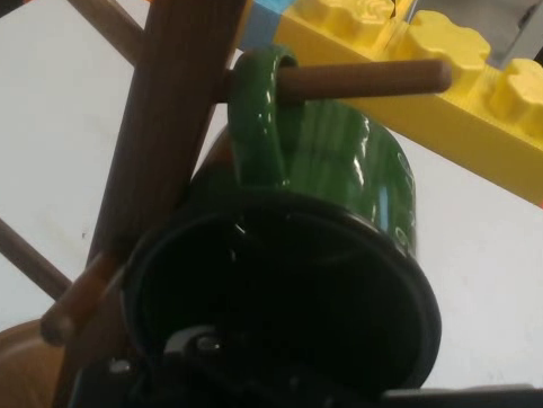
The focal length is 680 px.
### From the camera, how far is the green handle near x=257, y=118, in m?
Roughly 0.155 meters.

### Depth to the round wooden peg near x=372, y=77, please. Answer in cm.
Close to 15.6 centimeters.

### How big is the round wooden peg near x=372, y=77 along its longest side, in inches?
It comes to about 1.6 inches.

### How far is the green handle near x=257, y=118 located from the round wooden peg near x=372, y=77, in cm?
I'd say 2.8 centimeters.

